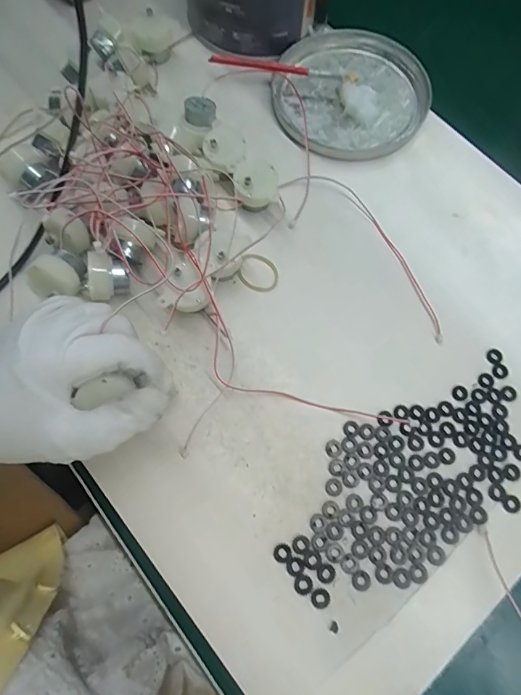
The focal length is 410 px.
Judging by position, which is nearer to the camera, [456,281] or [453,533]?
[453,533]

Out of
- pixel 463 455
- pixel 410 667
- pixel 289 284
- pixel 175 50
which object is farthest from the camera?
pixel 175 50

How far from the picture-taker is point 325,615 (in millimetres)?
234

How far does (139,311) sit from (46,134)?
14.5cm

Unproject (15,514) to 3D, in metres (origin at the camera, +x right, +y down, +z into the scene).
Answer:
(-0.200, 0.137, 0.339)

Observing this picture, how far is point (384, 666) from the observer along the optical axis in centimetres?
22.7

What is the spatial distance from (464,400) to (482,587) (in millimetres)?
110

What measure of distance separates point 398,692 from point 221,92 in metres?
0.417

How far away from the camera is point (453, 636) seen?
233mm

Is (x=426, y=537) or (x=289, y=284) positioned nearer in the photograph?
(x=426, y=537)

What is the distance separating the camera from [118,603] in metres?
0.318

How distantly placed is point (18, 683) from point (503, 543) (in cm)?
26.6

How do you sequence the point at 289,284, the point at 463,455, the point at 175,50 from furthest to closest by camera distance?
the point at 175,50
the point at 289,284
the point at 463,455

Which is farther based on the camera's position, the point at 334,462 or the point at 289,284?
the point at 289,284

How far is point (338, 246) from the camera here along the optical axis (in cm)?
31.4

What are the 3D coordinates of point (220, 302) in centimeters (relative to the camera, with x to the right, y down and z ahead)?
(-2.8, -3.2, 29.2)

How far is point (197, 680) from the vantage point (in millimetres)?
288

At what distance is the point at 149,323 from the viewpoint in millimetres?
292

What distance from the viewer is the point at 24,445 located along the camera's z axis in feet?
0.717

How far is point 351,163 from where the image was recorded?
0.331m

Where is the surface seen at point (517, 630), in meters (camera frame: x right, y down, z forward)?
(0.145, 0.160, 0.235)

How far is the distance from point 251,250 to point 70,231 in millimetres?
122

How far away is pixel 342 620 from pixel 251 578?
5.5 cm
